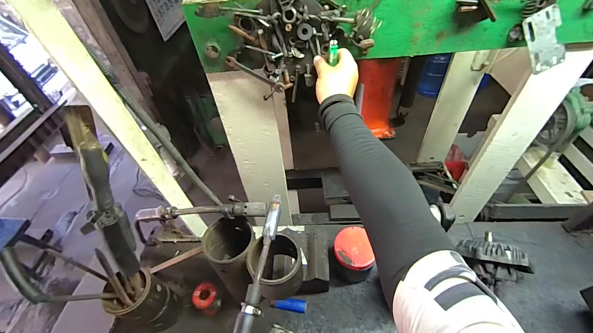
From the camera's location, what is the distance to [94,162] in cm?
37.8

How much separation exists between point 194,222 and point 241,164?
19.0 centimetres

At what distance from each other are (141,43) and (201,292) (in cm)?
162.7

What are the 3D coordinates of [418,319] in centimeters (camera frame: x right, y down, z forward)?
(11.0, 13.7, 23.9)

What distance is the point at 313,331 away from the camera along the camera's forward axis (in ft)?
1.84

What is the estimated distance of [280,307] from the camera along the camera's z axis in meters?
0.58

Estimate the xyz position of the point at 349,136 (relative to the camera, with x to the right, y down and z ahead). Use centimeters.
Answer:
(7.7, -4.4, 39.1)

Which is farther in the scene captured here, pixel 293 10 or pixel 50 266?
pixel 50 266

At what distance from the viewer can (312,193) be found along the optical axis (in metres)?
1.53

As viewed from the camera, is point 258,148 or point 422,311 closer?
point 422,311

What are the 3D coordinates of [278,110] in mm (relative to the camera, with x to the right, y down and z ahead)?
(-62, -195, 950)

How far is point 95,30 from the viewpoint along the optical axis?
1.47 metres

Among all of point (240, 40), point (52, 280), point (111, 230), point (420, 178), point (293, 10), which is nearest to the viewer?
point (111, 230)

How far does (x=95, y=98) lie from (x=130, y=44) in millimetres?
1476

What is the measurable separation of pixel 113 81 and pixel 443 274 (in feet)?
1.58

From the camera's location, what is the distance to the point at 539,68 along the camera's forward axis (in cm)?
48.3

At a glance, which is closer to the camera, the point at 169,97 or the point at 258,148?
the point at 258,148

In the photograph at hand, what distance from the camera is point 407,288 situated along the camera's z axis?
25.9cm

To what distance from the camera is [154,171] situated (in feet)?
1.66

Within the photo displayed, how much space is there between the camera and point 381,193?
0.32 m

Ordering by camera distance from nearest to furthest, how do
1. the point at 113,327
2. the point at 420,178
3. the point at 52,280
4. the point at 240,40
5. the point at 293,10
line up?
the point at 293,10 < the point at 240,40 < the point at 113,327 < the point at 420,178 < the point at 52,280

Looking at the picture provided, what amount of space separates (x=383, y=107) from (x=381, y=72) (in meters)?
0.11

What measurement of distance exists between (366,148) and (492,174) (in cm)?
63.0
